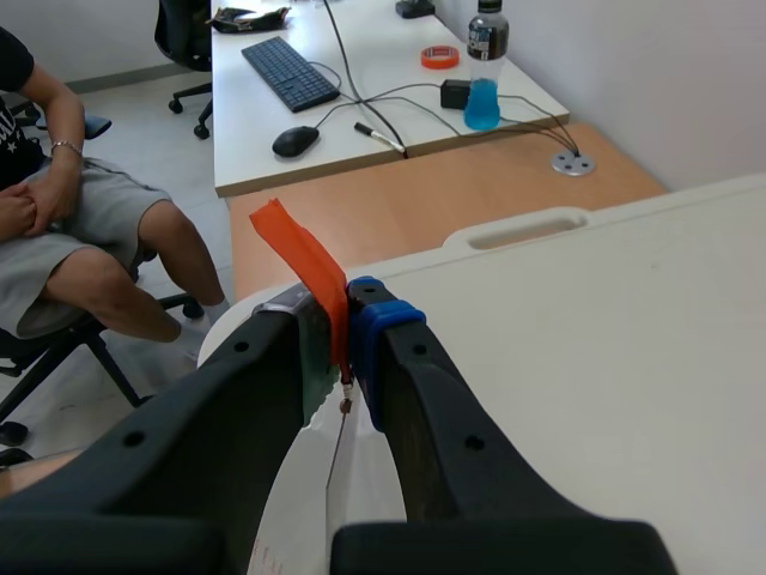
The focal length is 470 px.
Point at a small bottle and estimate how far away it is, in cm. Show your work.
Location: (487, 29)
Edge pixels: (471, 63), (502, 66)
Size in pixels = √((502 − 471)² + (66 − 63)²) = 31 px
Real size ≈ 5.4 cm
Distance = focal length × real size / size in pixels = 470 × 5.4 / 31 = 81.9 cm
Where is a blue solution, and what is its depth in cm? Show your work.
Location: (482, 110)
Edge pixels: (482, 79), (482, 129)
Size in pixels = 129 − 79 = 50 px
Real size ≈ 8.9 cm
Distance = focal length × real size / size in pixels = 470 × 8.9 / 50 = 83.7 cm
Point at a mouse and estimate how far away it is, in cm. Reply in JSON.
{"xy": [291, 143], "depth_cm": 86.0}
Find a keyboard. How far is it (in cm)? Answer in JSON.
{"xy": [285, 71], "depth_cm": 108.9}
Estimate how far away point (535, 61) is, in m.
1.019
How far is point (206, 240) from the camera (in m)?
1.764
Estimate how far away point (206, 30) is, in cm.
207.1
